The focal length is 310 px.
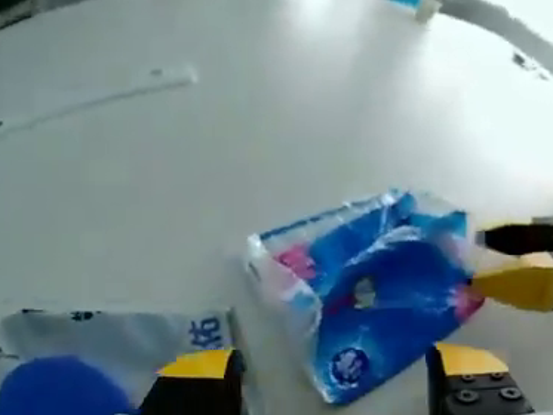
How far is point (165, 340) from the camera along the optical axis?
135mm

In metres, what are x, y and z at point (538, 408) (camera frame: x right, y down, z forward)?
(0.167, 0.135, 0.121)

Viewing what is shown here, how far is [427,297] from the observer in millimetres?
165

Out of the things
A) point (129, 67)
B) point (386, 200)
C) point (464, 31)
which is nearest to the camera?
point (386, 200)

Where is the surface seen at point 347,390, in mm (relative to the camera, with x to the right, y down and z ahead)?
(32, 88, 131)

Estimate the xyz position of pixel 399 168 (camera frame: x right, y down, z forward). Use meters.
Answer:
(0.105, -0.034, 0.255)

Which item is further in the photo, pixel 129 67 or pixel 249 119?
pixel 129 67

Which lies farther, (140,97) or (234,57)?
(234,57)

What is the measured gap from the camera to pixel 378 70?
1.284ft

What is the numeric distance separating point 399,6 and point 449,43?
13.86 inches

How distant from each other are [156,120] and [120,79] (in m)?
0.10

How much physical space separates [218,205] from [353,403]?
14.5cm

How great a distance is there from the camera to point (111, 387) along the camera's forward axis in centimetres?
11.5

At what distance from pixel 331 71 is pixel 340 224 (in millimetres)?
243

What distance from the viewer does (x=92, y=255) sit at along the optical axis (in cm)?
17.0

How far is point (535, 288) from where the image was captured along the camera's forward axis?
9.5cm

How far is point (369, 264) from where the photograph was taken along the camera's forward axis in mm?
159

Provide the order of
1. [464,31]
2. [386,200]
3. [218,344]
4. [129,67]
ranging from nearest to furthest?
1. [218,344]
2. [386,200]
3. [129,67]
4. [464,31]

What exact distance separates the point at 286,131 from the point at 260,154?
0.04 meters

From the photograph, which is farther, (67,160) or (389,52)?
(389,52)

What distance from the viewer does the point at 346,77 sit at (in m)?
0.36

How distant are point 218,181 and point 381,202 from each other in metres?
0.12

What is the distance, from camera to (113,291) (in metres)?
0.16
